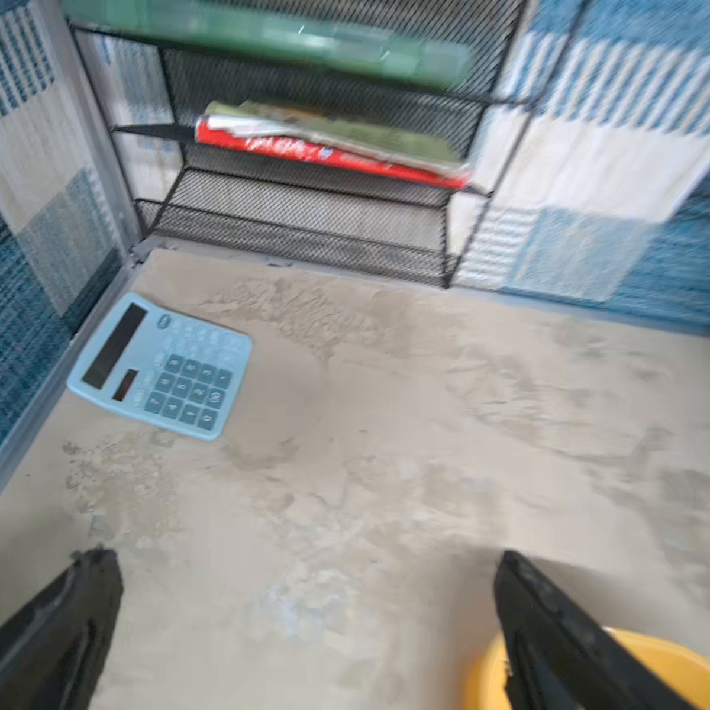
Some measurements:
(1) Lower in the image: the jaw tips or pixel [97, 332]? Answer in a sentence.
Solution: The jaw tips are lower in the image.
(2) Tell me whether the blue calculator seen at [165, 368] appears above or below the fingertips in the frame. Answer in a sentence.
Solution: In the frame, the blue calculator seen at [165, 368] is above the fingertips.
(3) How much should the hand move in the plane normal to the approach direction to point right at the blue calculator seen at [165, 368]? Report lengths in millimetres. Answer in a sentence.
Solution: To line the gripper up with the blue calculator seen at [165, 368] in its own frame, it should move 145 millimetres left and 113 millimetres down.
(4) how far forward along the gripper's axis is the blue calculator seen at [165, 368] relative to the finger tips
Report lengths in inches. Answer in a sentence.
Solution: In the gripper's forward direction, the gap from the tips to the blue calculator seen at [165, 368] measures 11.4 inches.
